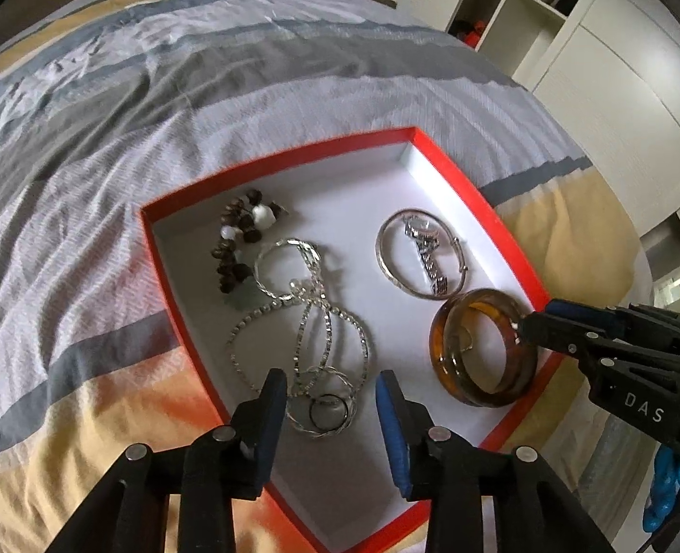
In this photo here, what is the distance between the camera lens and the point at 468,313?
19.1cm

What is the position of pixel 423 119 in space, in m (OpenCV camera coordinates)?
(0.088, -0.166, 0.273)

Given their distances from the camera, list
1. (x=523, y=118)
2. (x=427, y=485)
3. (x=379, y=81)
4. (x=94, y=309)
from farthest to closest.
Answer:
(x=523, y=118) > (x=379, y=81) > (x=94, y=309) > (x=427, y=485)

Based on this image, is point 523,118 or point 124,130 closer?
point 124,130

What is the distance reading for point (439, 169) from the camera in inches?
8.34

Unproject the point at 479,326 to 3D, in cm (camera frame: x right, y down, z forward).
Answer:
(9.7, 3.3, 18.9)

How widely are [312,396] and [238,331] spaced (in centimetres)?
5.3

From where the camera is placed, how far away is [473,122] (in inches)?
11.81

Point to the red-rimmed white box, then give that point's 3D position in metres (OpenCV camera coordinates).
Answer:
[508, 243], at (0.119, -0.026, 0.187)

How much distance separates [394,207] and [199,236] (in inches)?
5.41

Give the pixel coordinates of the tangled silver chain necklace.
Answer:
(305,330)

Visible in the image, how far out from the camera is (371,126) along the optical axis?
0.823 ft

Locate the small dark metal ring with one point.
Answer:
[328, 407]

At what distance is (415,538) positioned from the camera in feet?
0.38

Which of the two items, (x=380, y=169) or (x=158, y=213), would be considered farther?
(x=380, y=169)

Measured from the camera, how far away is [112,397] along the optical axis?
0.11 metres

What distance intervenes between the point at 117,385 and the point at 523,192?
1.233 feet

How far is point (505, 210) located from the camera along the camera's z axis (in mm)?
244

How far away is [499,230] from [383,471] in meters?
0.17

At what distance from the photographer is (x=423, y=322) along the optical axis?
0.592ft
